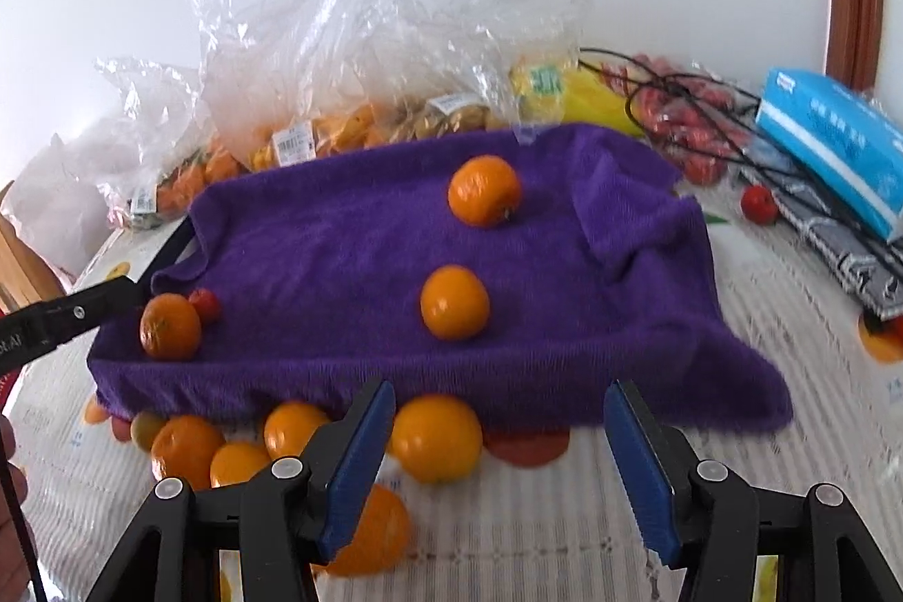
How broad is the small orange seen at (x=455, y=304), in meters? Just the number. 0.032
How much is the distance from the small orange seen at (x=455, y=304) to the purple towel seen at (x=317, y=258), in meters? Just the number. 0.127
